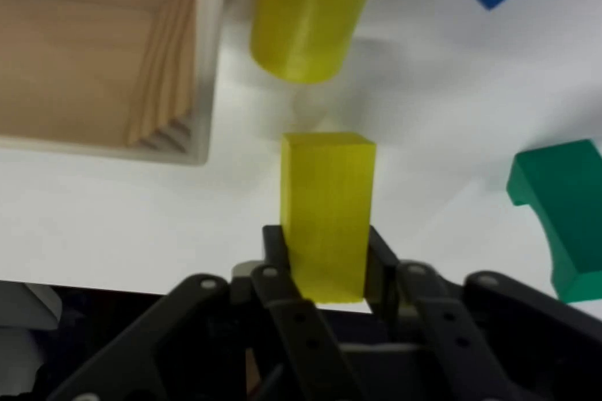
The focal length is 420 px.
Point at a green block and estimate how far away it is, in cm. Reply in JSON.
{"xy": [559, 173], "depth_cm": 18.2}
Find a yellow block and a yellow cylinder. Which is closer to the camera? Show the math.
Yellow block: at (326, 158), depth ≈ 13.3 cm
Yellow cylinder: at (306, 16), depth ≈ 10.7 cm
Comparison: 10.7 < 13.3
Closer to the camera: yellow cylinder
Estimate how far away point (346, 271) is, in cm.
14.8
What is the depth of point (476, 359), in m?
0.08
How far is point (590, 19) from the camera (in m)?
0.14
